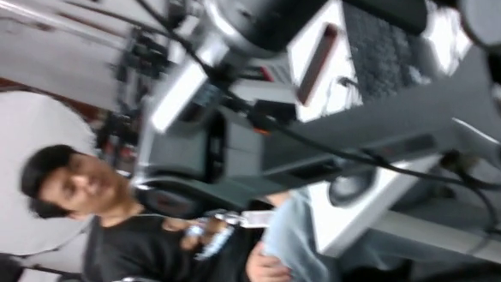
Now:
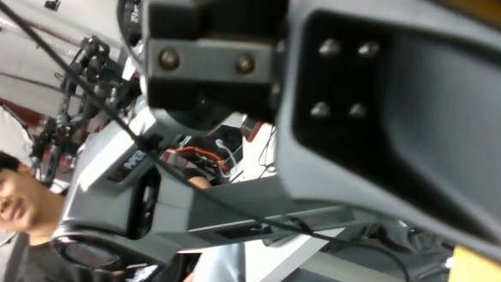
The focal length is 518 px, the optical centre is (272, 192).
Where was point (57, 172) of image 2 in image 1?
[120, 163]
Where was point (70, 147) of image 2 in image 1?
[130, 137]
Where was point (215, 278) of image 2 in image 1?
[284, 243]
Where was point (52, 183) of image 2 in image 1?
[116, 172]
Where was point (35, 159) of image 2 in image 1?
[99, 150]
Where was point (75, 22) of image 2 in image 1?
[119, 13]
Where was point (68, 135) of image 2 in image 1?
[127, 125]
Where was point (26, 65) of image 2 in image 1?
[80, 61]
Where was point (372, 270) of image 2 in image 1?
[448, 224]
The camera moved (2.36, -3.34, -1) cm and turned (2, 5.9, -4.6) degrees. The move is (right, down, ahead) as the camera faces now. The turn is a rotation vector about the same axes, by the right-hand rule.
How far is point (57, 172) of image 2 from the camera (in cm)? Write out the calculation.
Same point in image 1: (120, 163)
Lens distortion: small
With the camera's turn undone = (120, 163) rotated by (-2, -5.9, 4.6) degrees = (63, 166)
Shift in x = 63 - 57 = 6 px, too small to triangulate
Estimated depth ≈ 219.3 cm
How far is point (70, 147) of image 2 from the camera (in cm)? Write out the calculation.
Same point in image 1: (130, 137)
Lens distortion: small
With the camera's turn undone = (130, 137) rotated by (-2, -5.9, 4.6) degrees = (76, 140)
Shift in y = 140 - 147 = -7 px, too small to triangulate
Estimated depth ≈ 215.2 cm
